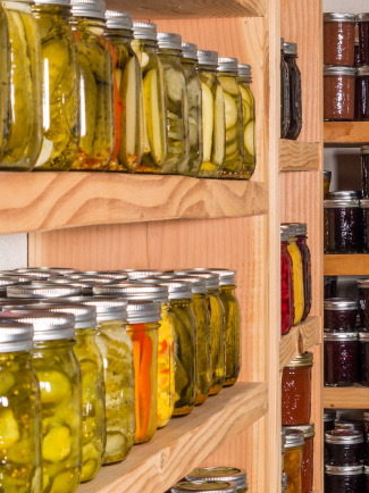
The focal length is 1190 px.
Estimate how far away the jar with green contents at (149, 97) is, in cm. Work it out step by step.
Endpoints: (147, 23), (152, 173)
Real size ≈ 14.2 cm
Size in pixels = √((152 − 147)² + (173 − 23)²) = 150 px
Depth = focal length × real size / size in pixels = 1190 × 14.2 / 150 = 112.7 cm
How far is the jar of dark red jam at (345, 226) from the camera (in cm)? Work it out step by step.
Endpoints: (342, 191), (343, 253)
Real size ≈ 13.9 cm
Size in pixels = √((343 − 342)² + (253 − 191)²) = 62 px
Depth = focal length × real size / size in pixels = 1190 × 13.9 / 62 = 266.8 cm
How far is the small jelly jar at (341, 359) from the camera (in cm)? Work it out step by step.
Endpoints: (341, 332), (341, 386)
Real size ≈ 12.0 cm
Size in pixels = 386 − 332 = 54 px
Depth = focal length × real size / size in pixels = 1190 × 12.0 / 54 = 264.4 cm
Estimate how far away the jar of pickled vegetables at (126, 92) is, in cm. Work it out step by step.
Endpoints: (122, 11), (128, 172)
Real size ≈ 14.2 cm
Size in pixels = √((128 − 122)² + (172 − 11)²) = 161 px
Depth = focal length × real size / size in pixels = 1190 × 14.2 / 161 = 105.0 cm
